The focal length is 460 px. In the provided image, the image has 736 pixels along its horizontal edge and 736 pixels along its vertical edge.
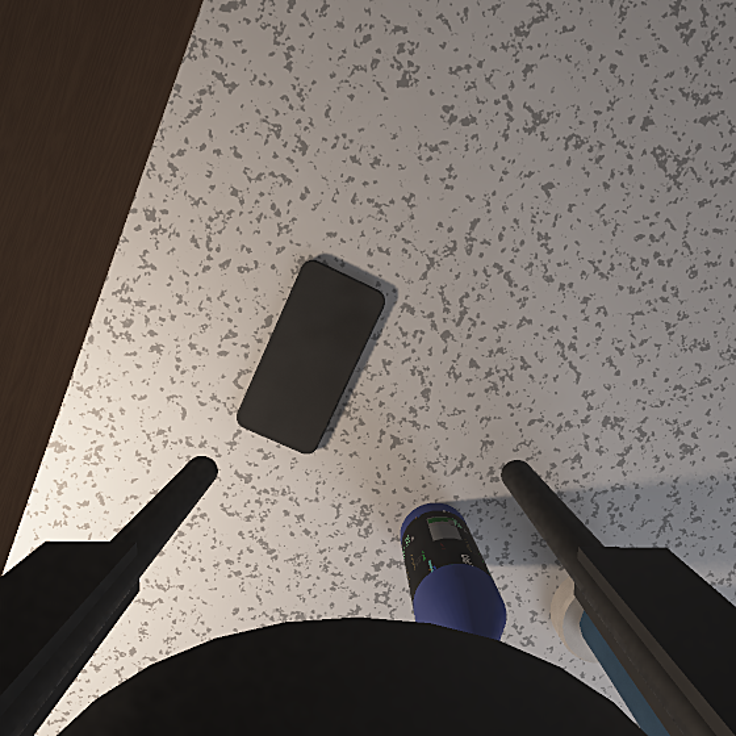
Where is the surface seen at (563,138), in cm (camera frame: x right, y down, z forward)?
(15.5, -18.2, 36.8)

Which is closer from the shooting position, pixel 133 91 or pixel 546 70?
pixel 546 70

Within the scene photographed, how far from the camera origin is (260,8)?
345 mm

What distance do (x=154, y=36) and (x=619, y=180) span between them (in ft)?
4.07

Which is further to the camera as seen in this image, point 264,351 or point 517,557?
point 517,557

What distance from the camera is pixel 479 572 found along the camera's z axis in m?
0.32

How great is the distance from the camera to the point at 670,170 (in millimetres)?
375

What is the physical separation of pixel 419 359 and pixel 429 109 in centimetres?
19.7

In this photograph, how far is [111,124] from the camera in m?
1.16

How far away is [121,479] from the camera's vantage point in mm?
405

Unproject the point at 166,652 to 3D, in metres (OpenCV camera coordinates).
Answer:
(-0.190, 0.268, 0.435)

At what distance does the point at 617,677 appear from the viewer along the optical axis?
35.7cm

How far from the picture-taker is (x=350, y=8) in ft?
1.14

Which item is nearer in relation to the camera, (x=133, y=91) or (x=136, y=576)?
(x=136, y=576)

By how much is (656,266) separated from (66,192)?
4.405 feet

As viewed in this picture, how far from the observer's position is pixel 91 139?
1167 millimetres

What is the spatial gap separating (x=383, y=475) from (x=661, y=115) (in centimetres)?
37.2
